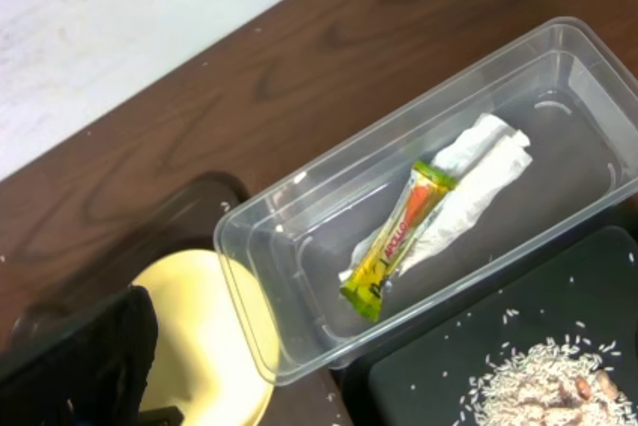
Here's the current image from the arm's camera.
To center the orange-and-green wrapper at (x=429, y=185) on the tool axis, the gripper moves 3 cm to the right and 13 cm down.
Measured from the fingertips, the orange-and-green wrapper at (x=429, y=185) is 33 cm away.
